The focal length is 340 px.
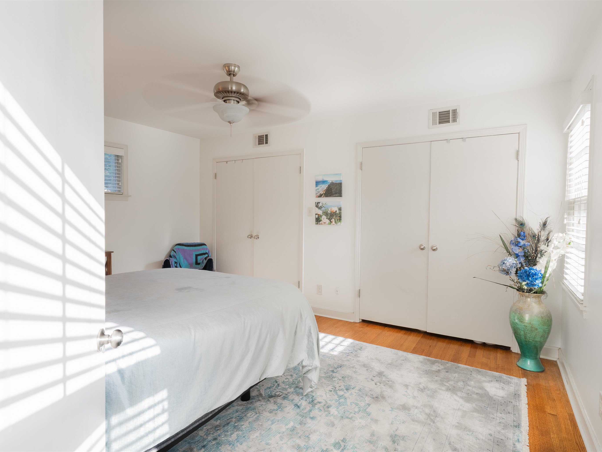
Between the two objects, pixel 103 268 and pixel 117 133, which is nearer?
pixel 103 268

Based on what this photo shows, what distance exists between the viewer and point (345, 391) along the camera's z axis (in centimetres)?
231

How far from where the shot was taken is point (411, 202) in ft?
11.7

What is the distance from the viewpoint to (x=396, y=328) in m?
3.71

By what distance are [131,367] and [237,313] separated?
60 centimetres

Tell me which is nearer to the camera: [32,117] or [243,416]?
[32,117]

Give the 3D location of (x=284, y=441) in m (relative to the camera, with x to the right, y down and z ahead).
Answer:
(-0.09, 1.13, 1.80)

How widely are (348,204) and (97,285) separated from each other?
130 inches

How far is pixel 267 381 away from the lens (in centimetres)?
244

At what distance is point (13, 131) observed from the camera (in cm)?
57

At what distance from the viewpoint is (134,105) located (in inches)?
142

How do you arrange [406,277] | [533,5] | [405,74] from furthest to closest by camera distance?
[406,277] > [405,74] > [533,5]

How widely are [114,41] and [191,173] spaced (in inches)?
114

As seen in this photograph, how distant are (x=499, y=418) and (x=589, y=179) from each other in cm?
152

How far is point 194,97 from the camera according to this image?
3.33m

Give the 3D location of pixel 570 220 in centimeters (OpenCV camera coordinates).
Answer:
(209, -4, 266)

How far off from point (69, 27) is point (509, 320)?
3477 millimetres

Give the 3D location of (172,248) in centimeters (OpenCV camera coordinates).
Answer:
(-183, 32, 484)

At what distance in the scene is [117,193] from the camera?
4099 millimetres

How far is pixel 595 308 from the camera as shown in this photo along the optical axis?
6.12 feet

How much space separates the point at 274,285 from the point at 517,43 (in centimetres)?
231

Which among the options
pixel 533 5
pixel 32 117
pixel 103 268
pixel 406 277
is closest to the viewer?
pixel 32 117
